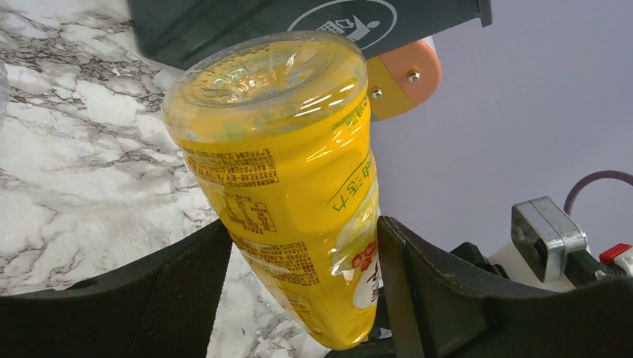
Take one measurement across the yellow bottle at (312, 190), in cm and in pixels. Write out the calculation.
Physical size ≈ 5.9 cm
Opposite edges: (209, 201), (377, 184)
Size in the image = sqrt((377 - 209)^2 + (201 - 184)^2) = 169 px
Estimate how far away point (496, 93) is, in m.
0.756
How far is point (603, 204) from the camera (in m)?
0.649
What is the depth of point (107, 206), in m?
0.301
